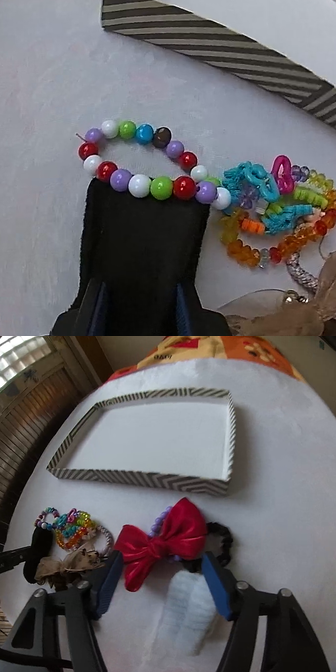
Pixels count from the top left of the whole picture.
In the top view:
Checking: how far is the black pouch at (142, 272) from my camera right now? About 0.114m
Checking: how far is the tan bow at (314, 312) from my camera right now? About 0.126m
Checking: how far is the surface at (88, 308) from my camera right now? About 0.089m
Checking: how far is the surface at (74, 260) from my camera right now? About 0.131m
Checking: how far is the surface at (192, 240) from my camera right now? About 0.121m
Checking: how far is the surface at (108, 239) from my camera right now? About 0.120m
